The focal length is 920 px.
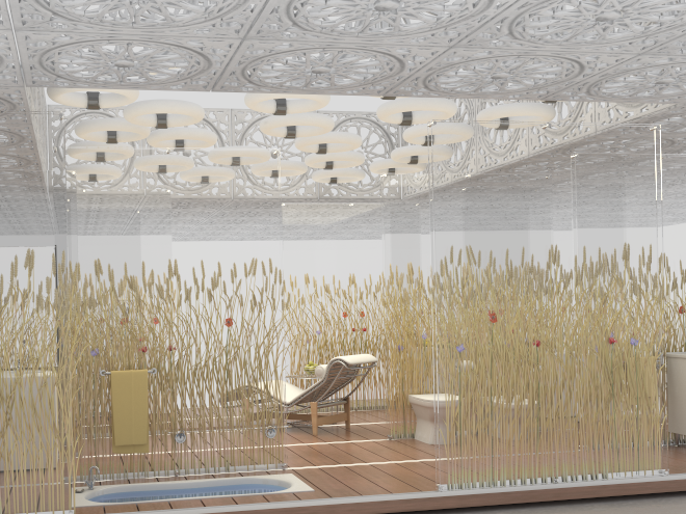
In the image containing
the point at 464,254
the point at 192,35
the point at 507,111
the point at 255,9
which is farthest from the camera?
the point at 507,111

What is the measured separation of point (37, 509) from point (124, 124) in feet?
13.1

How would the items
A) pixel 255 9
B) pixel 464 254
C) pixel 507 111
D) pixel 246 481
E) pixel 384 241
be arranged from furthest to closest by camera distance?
pixel 384 241
pixel 507 111
pixel 246 481
pixel 464 254
pixel 255 9

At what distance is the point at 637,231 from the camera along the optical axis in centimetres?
697

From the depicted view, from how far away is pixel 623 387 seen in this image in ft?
22.5

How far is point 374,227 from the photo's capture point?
38.3ft

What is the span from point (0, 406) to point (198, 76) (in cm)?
243

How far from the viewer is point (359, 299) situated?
11.6 meters

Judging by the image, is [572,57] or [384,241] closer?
[572,57]

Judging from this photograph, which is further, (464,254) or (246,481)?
(246,481)

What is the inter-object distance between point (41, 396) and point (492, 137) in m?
3.57

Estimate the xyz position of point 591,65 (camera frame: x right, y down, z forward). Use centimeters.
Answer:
(156, -120, 600)

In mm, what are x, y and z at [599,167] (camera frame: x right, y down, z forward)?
(1855, -644, 6915)

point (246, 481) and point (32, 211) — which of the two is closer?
point (32, 211)

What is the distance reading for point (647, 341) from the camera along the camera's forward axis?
695cm

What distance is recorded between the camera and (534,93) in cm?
673

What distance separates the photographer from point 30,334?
18.7 feet

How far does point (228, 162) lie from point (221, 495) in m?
2.65

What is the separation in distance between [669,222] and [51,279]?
18.1 ft

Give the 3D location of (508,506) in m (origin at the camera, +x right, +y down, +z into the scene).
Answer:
(1.20, 1.81, 6.72)

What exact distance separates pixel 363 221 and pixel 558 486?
5525 mm

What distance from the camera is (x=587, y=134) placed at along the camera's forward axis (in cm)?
690

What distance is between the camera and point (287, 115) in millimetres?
8535
